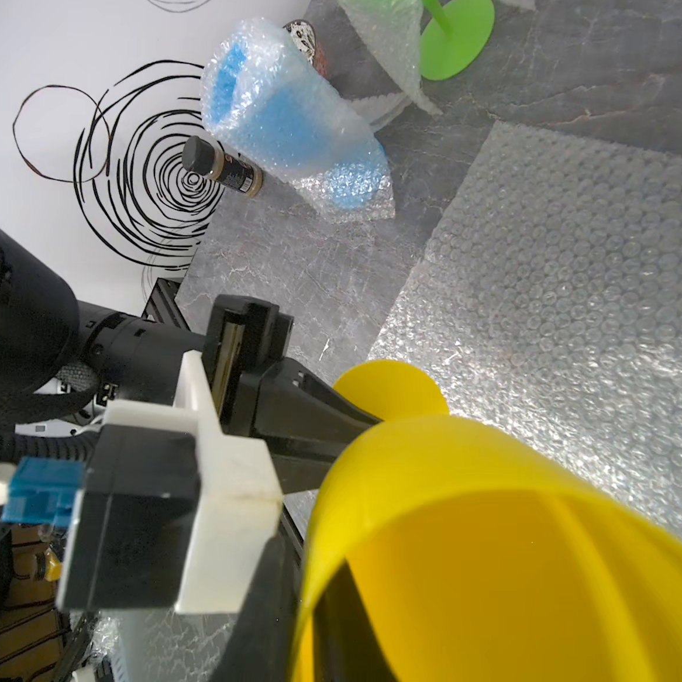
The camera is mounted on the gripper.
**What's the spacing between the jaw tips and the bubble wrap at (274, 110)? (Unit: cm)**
about 28.8 cm

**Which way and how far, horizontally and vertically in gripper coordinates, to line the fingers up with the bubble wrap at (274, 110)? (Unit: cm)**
2.3 cm to the left, then 9.4 cm up

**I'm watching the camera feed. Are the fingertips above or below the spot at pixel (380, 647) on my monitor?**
above

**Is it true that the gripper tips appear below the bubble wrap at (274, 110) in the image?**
yes

